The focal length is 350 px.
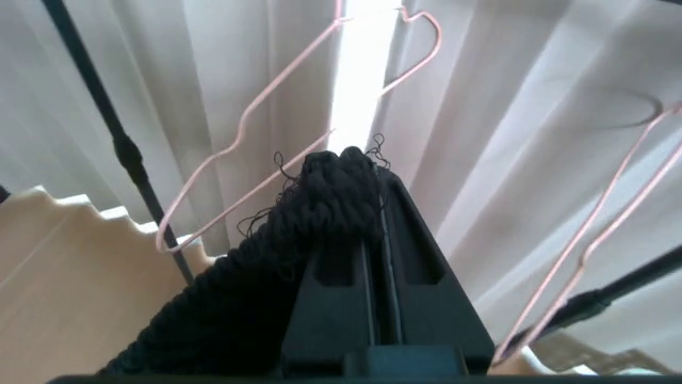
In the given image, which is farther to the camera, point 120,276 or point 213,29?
point 120,276

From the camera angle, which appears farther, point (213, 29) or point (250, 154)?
point (250, 154)

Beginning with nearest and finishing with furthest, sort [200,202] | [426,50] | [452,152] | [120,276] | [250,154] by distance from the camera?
[426,50], [452,152], [250,154], [200,202], [120,276]

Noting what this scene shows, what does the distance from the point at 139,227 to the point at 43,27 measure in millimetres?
902

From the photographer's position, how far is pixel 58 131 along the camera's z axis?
97.6 centimetres

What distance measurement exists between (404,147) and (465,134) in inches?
4.92

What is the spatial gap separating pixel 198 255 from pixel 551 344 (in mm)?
1269

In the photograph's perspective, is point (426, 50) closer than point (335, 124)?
Yes

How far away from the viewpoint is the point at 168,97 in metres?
0.689

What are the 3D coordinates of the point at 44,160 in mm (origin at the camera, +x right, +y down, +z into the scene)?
(-1018, -114, 1162)

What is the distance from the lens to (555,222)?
634 millimetres

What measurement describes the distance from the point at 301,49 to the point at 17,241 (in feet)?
4.806

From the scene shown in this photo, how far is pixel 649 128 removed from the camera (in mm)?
461

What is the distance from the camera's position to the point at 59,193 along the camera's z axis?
53.74 inches

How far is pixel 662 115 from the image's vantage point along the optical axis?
1.458ft

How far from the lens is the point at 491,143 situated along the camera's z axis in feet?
1.800

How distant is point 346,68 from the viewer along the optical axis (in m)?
0.542

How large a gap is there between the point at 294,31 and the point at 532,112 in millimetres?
375

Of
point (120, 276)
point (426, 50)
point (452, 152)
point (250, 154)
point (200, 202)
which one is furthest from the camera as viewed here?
point (120, 276)

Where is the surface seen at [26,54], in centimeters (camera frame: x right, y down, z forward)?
(-69.9, -30.8, 75.1)

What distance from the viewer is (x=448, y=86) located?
0.539 meters

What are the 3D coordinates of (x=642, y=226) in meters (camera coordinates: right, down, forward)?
(0.555, 0.060, 0.630)

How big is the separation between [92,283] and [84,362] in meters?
0.278
